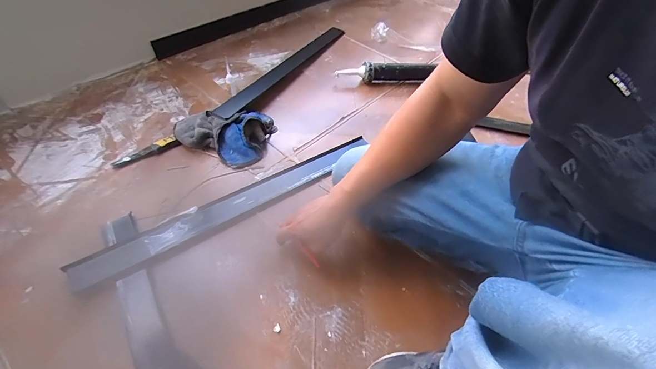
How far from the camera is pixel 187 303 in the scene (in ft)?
1.812

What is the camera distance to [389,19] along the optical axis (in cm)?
140.4

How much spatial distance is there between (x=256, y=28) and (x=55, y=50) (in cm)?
63.1

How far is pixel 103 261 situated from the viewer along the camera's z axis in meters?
0.561

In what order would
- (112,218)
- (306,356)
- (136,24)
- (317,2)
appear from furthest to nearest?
1. (317,2)
2. (136,24)
3. (112,218)
4. (306,356)

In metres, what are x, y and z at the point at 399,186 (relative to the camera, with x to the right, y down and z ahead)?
(0.119, 0.003, 0.524)

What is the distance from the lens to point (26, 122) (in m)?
0.810

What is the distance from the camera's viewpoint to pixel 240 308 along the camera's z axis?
55.2cm

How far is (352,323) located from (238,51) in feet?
3.072

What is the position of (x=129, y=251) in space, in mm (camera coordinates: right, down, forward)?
(-365, 124, 581)

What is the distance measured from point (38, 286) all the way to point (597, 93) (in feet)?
2.596

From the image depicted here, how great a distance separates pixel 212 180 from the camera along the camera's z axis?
28.44 inches

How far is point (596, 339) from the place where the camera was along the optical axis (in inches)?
4.72

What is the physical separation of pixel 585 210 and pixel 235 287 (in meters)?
0.526

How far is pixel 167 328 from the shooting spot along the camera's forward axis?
20.37 inches

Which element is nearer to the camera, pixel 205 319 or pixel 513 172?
pixel 513 172

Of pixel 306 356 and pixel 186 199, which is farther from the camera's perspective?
pixel 186 199

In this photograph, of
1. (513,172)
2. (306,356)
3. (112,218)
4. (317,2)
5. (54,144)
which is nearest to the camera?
(513,172)

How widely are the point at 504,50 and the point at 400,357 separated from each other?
43.5cm

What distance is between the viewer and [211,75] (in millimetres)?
993

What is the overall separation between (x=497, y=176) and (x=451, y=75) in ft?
0.578

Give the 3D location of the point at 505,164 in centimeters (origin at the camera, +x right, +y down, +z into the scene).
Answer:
(27.5, -3.2, 49.0)

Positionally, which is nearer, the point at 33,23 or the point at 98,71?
the point at 33,23
